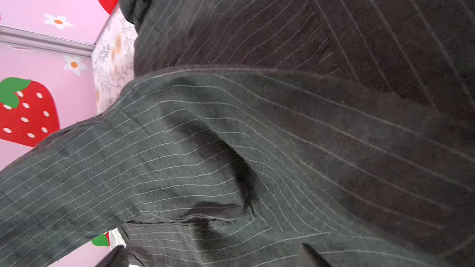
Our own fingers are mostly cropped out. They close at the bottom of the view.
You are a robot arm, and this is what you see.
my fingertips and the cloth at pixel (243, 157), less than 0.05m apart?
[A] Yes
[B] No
[B]
